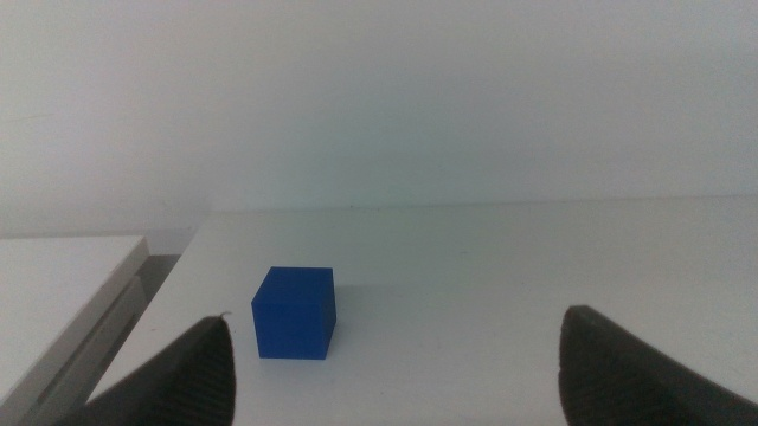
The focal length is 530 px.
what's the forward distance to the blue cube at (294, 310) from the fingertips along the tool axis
About 232mm.
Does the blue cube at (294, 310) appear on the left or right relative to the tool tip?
Looks like left.
